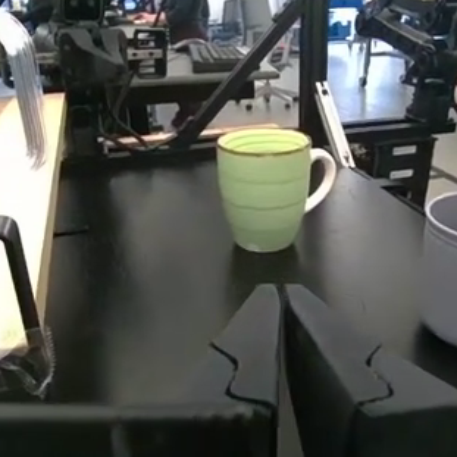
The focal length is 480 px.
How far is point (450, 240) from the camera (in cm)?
29.3
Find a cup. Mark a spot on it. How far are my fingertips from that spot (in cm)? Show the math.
Where the fingertips would meet: at (281, 309), depth ≈ 11.0 cm
Cup: at (268, 156), depth ≈ 40.5 cm
Ahead = object depth − fingertip depth = 40.5 − 11.0 = 29.5 cm
Right of the fingertips ≈ 1.6 cm
Down from the fingertips ≈ -7.8 cm
Total distance = √(ahead² + right² + down²) = √(29.5² + 1.6² + (-7.8)²) = 30.6 cm
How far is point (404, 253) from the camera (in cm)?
45.6
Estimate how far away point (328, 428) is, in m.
0.07
